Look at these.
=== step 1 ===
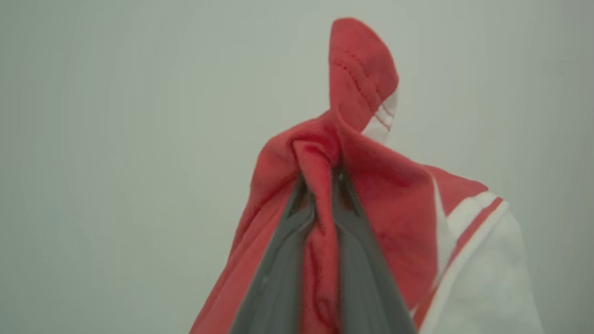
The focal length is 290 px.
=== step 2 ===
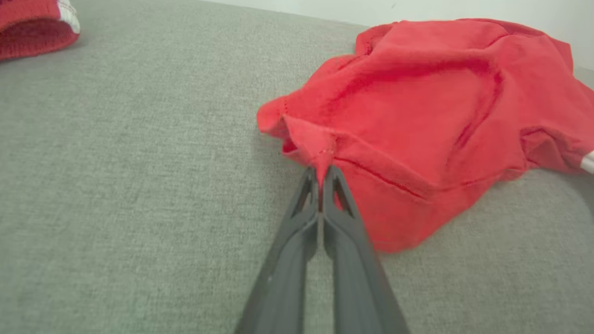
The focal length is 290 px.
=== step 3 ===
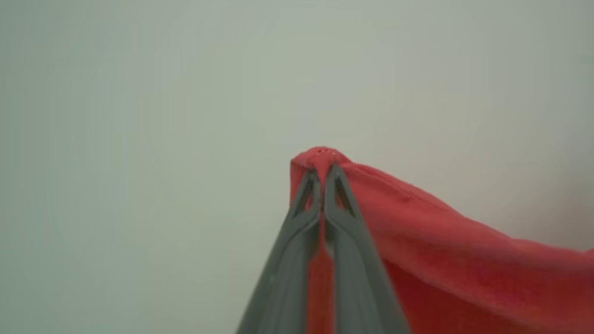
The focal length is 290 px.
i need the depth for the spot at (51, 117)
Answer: 0.365m.
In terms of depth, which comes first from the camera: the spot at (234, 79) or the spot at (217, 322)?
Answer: The spot at (217, 322).
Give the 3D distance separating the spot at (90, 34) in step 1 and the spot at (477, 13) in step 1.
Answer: 0.624m.
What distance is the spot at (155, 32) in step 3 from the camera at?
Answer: 0.389m.
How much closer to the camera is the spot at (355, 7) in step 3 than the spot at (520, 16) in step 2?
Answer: 0.119m.
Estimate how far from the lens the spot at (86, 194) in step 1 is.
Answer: 0.398m.
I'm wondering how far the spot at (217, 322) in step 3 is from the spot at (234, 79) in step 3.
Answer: 0.301m.
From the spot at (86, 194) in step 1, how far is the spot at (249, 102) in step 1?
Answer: 0.257m.
